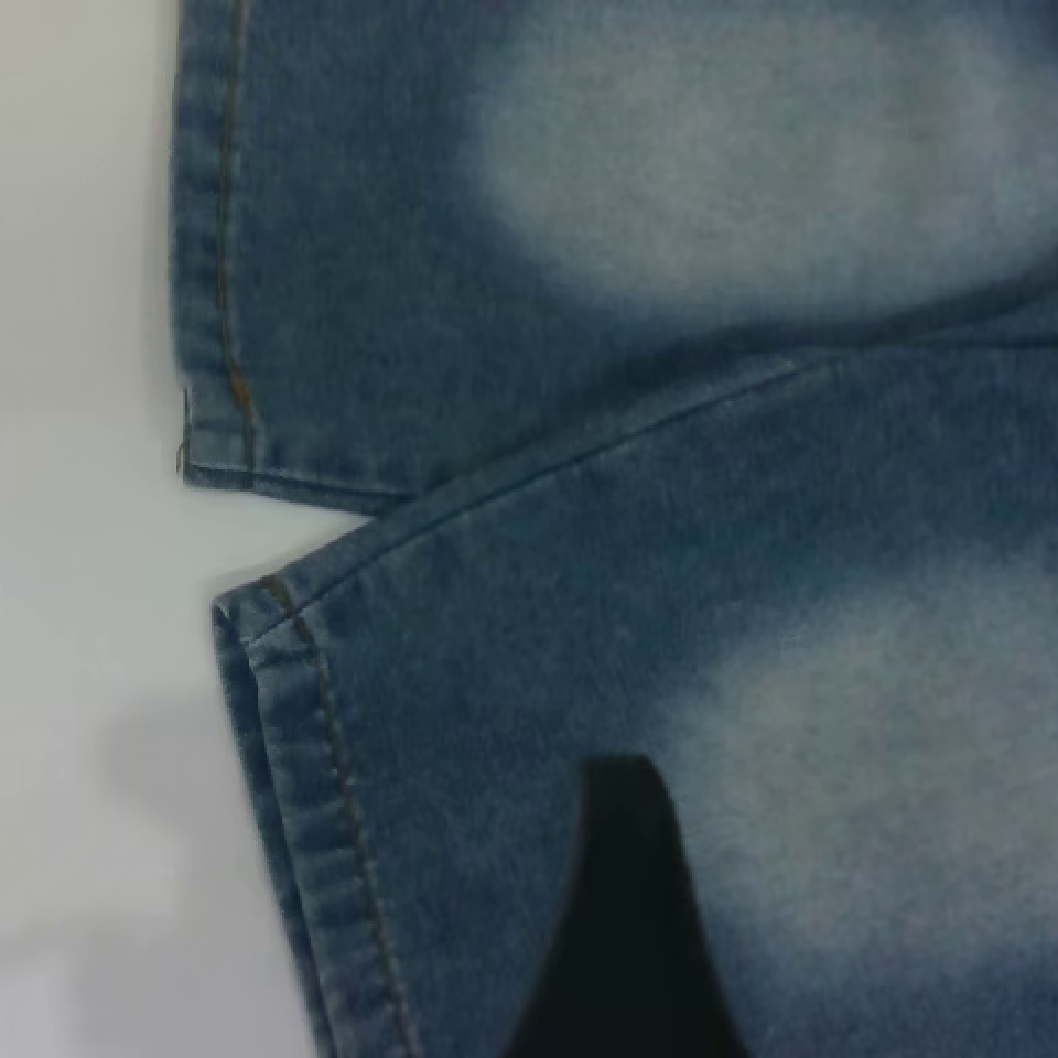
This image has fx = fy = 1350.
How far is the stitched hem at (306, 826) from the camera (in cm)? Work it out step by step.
Real size ~ 2.0 cm
Edge pixels: (262, 837), (358, 814)
Size in the image = sqrt((358 - 262)**2 + (837 - 814)**2) = 99 px
Distance = focal length * real size / size in the image = 1350 * 2.0 / 99 = 27.3 cm
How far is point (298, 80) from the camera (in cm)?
31.5
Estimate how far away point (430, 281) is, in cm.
30.4
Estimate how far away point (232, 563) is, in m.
0.291
